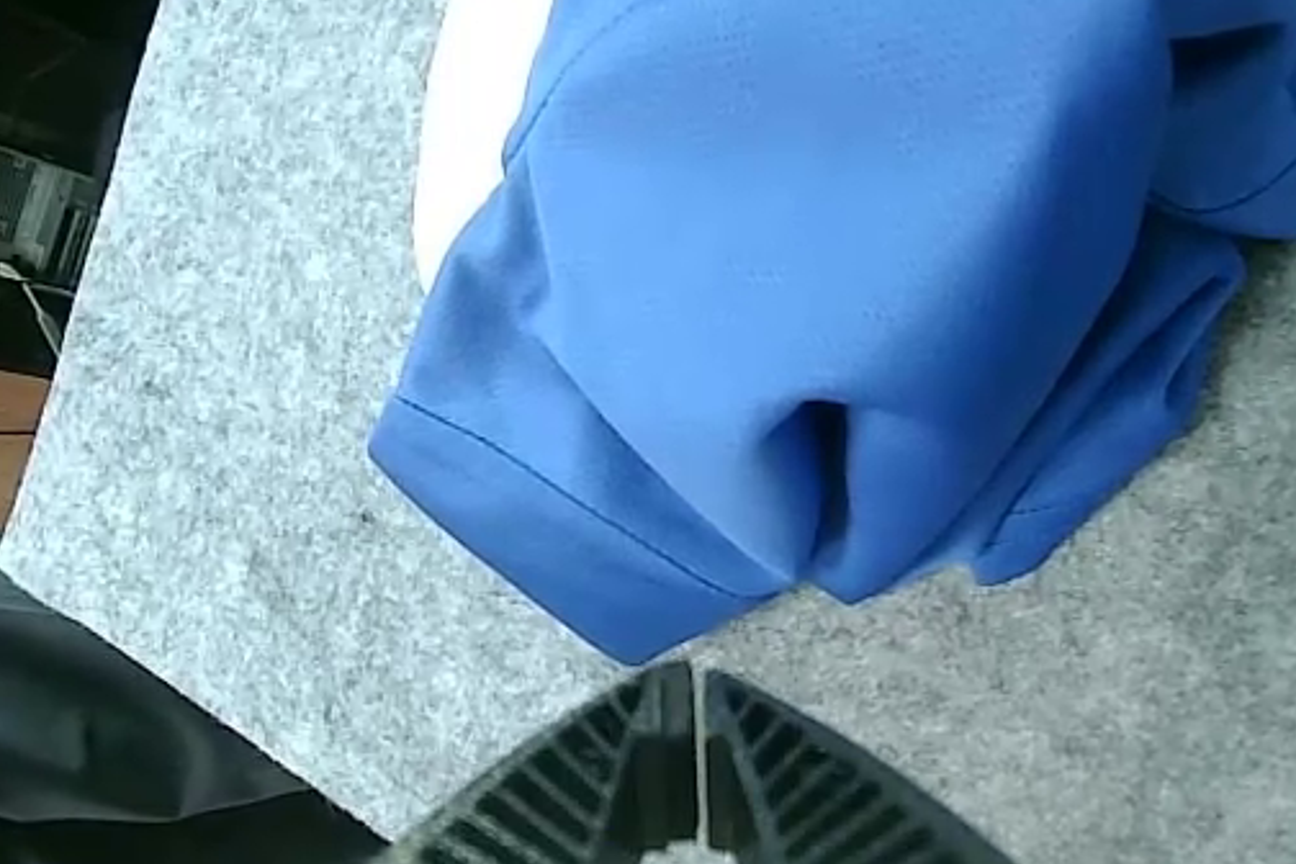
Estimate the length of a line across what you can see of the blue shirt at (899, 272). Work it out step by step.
Real span ≈ 15.8 cm
Opposite edges: (420, 272), (1245, 272)
Apparent span = 1245 − 420 = 825 px
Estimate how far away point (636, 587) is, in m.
0.23
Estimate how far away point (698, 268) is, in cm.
16.8
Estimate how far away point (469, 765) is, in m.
0.30
